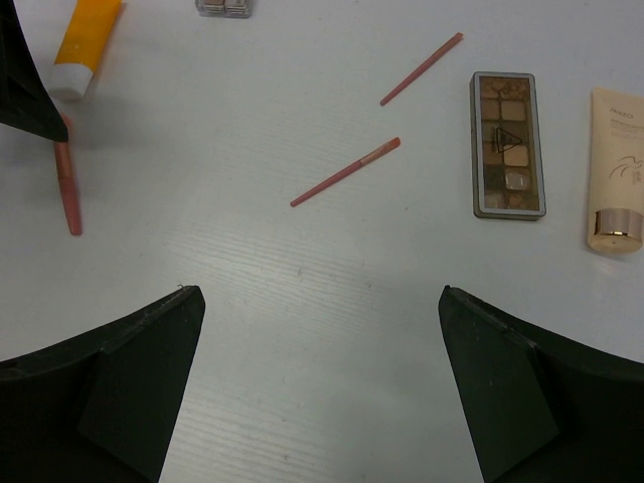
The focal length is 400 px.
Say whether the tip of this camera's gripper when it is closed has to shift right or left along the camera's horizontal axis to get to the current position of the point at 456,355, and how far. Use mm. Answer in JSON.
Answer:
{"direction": "right", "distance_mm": 45}

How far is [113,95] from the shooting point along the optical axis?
14.02 inches

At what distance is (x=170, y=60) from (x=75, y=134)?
0.107 meters

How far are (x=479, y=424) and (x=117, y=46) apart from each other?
422mm

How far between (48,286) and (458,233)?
0.325 meters

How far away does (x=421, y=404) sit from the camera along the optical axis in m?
0.275

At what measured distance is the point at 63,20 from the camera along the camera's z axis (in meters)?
0.382

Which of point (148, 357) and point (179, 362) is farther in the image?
point (179, 362)

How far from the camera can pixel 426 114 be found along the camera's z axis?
0.336 meters

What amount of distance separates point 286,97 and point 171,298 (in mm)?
263

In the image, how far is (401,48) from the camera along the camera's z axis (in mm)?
355

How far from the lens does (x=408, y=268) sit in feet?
0.989

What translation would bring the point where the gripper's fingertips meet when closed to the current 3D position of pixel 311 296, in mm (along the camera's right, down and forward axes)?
(-5, 21, 150)

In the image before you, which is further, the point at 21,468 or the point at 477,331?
the point at 477,331

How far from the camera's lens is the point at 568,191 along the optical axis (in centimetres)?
31.1

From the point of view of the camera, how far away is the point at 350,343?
28.8cm

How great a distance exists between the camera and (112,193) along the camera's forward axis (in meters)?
0.330

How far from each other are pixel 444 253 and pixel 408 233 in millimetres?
31

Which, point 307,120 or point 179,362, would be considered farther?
point 307,120

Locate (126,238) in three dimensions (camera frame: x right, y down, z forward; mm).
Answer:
(-155, -1, 318)

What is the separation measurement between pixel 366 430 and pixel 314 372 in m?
0.052

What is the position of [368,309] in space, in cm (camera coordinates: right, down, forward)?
(3.7, 5.1, 29.4)

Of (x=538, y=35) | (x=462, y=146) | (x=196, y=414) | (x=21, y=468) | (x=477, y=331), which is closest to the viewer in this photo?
(x=21, y=468)

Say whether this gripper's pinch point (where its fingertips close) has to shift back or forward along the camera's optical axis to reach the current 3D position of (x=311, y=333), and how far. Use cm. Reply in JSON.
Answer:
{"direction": "forward", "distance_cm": 14.2}

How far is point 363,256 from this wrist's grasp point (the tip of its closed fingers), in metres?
0.160

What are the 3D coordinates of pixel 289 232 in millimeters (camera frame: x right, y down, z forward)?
(-23, -6, 313)

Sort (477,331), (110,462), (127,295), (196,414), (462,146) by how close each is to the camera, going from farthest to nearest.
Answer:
(462,146) > (127,295) > (196,414) > (477,331) > (110,462)
